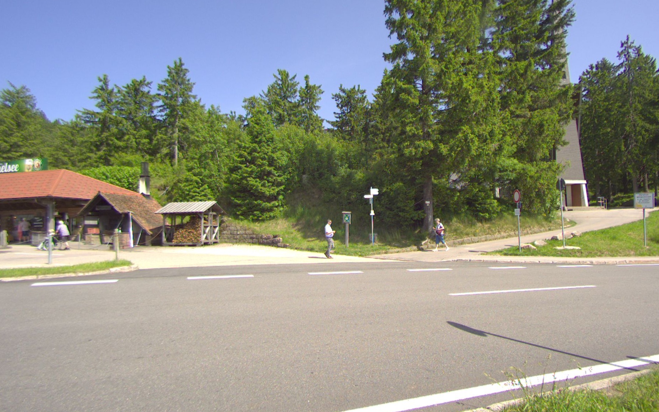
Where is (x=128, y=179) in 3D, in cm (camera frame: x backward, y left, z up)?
(-3798, 2058, 262)

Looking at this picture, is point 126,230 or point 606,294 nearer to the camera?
point 606,294

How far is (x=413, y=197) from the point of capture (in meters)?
25.0

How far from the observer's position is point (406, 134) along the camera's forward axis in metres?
23.5

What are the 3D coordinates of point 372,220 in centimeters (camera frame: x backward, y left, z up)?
(-2359, -277, -91)

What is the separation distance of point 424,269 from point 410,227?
12049mm

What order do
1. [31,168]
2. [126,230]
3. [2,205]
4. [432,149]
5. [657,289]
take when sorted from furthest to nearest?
[31,168] → [2,205] → [126,230] → [432,149] → [657,289]

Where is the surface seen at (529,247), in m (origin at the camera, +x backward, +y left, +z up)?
(-16.39, -9.17, -1.84)

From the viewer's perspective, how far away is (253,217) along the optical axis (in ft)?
87.2

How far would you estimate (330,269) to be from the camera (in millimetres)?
10103

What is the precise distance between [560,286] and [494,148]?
40.3 feet

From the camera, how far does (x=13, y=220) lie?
2878 cm

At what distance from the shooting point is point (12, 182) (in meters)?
27.7

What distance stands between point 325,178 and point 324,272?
18562mm

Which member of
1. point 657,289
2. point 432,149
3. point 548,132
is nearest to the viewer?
point 657,289

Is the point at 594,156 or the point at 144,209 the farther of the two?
the point at 594,156

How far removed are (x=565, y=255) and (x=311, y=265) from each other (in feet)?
36.0

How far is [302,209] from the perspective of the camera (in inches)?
1003

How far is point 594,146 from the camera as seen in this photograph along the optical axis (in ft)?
171

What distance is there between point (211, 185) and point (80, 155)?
43.0 m

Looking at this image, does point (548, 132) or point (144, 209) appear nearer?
point (548, 132)

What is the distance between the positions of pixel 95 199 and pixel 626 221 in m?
35.9

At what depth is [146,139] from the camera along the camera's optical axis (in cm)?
6170
